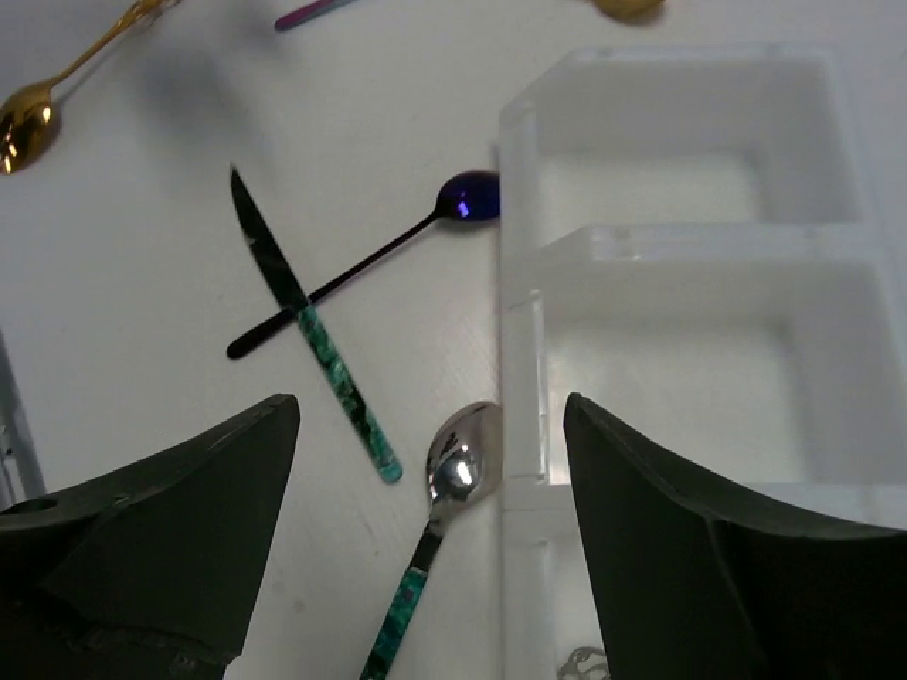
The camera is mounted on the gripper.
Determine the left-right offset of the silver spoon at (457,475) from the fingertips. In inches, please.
right by 0.3 inches
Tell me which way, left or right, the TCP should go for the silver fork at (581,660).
right
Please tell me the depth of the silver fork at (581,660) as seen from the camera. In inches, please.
10.8 inches
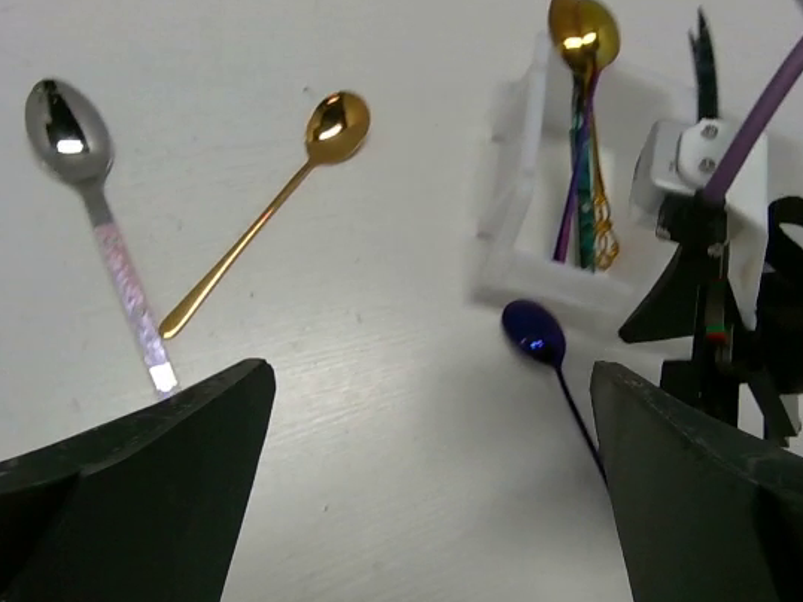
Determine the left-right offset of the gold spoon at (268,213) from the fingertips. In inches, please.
left by 4.6 inches
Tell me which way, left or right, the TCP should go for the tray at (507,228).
right
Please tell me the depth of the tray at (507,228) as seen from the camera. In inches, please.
14.6 inches
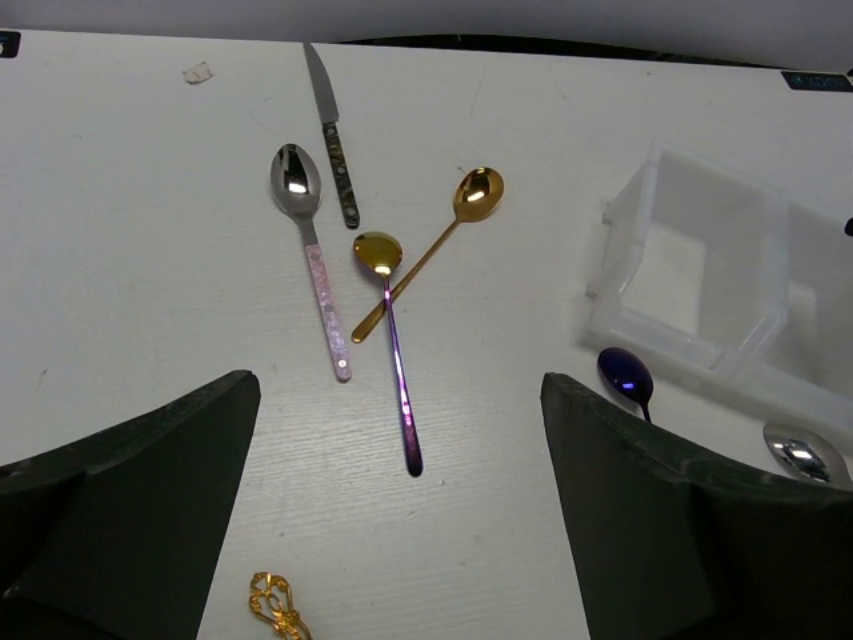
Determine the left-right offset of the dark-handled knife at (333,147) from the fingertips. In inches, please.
left by 2.9 inches
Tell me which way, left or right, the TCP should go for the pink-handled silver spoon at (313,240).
left
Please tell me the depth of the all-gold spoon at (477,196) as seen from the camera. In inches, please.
18.4 inches
